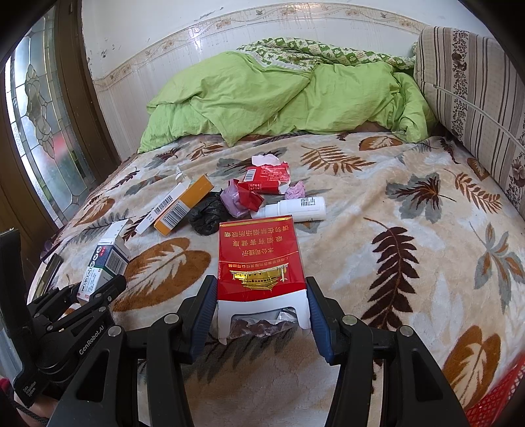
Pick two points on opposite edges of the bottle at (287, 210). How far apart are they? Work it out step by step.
True size ~ 9.6 cm
Edge pixels: (251, 214), (325, 207)
Size in pixels = sqrt((325 - 251)**2 + (214 - 207)**2) = 74 px
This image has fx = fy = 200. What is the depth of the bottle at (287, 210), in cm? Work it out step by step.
Distance from the camera = focal length * true size / size in pixels = 200 * 9.6 / 74 = 25.9 cm
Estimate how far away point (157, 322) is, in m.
0.07
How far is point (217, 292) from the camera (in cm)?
11.6
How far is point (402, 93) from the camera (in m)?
0.43
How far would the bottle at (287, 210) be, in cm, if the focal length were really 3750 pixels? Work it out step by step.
Distance from the camera = focal length * true size / size in pixels = 3750 * 9.6 / 74 = 486.5 cm
